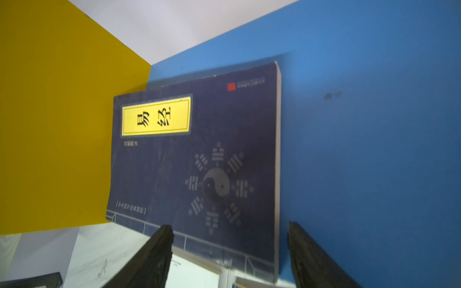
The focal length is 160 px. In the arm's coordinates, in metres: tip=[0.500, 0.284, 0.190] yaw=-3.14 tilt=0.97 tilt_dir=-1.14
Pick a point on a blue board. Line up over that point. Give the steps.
Blue board: at (370, 190)
Going straight down, the gripper lands at: (235, 229)
Offset right in the image: about 0.075 m
Offset up in the image: about 0.020 m
Image right, in the arm's axes = (cos(yaw), sin(yaw)) = (cos(-3.14), sin(-3.14)) = (-1.000, -0.002)
Image up, in the arm's axes = (-sin(yaw), cos(yaw)) = (0.002, -1.000)
Move = offset right * image right + offset up * image up = 0.075 * (-1.000, -0.002) + 0.020 * (0.002, -1.000) = (-0.075, -0.020) m
Target = tip + move = (0.500, 0.284) + (-0.075, -0.020) = (0.425, 0.264) m
Distance to move = sqrt((-0.075)^2 + (-0.020)^2) = 0.078 m
Already lined up (within 0.02 m)? 0.078 >= 0.02, so no
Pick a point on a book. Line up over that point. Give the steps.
Book: at (196, 159)
Going straight down, the gripper lands at: (235, 229)
Offset right in the image: about -0.032 m
Offset up in the image: about 0.047 m
Image right, in the arm's axes = (cos(yaw), sin(yaw)) = (cos(-3.14), sin(-3.14)) = (-1.000, -0.002)
Image up, in the arm's axes = (-sin(yaw), cos(yaw)) = (0.002, -1.000)
Move = offset right * image right + offset up * image up = -0.032 * (-1.000, -0.002) + 0.047 * (0.002, -1.000) = (0.032, -0.047) m
Target = tip + move = (0.500, 0.284) + (0.032, -0.047) = (0.532, 0.237) m
Distance to move = sqrt(0.032^2 + (-0.047)^2) = 0.057 m
Already lined up (within 0.02 m)? 0.057 >= 0.02, so no
